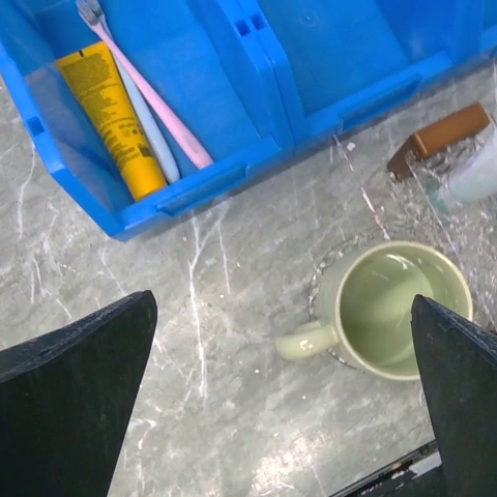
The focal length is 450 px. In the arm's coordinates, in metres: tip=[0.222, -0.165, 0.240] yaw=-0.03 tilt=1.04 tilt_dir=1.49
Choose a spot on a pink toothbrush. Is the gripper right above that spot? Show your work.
Pink toothbrush: pixel (177, 129)
Going straight down, the gripper lands at: (271, 312)
Gap right in the image: about -0.081 m
Gap up in the image: about 0.150 m
Image right, in the arm's axes = (cos(yaw), sin(yaw)) = (cos(-0.03), sin(-0.03)) = (1.000, -0.030)
Image up, in the arm's axes = (-sin(yaw), cos(yaw)) = (0.030, 1.000)
Move = gap right * image right + gap up * image up = -0.081 * (1.000, -0.030) + 0.150 * (0.030, 1.000) = (-0.076, 0.152) m
Goal = tip + move = (0.222, -0.165) + (-0.076, 0.152) = (0.146, -0.013) m
Length of the move = sqrt((-0.076)^2 + 0.152^2) = 0.170 m
Lined up (within 0.02 m)? 0.170 >= 0.02, so no
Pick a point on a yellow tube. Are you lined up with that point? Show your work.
Yellow tube: pixel (89, 69)
Going straight down, the gripper lands at: (271, 312)
Gap right in the image: about -0.157 m
Gap up in the image: about 0.200 m
Image right, in the arm's axes = (cos(yaw), sin(yaw)) = (cos(-0.03), sin(-0.03)) = (1.000, -0.030)
Image up, in the arm's axes = (-sin(yaw), cos(yaw)) = (0.030, 1.000)
Move = gap right * image right + gap up * image up = -0.157 * (1.000, -0.030) + 0.200 * (0.030, 1.000) = (-0.151, 0.205) m
Goal = tip + move = (0.222, -0.165) + (-0.151, 0.205) = (0.071, 0.040) m
Length of the move = sqrt((-0.151)^2 + 0.205^2) = 0.255 m
Lined up (within 0.02 m)? 0.255 >= 0.02, so no
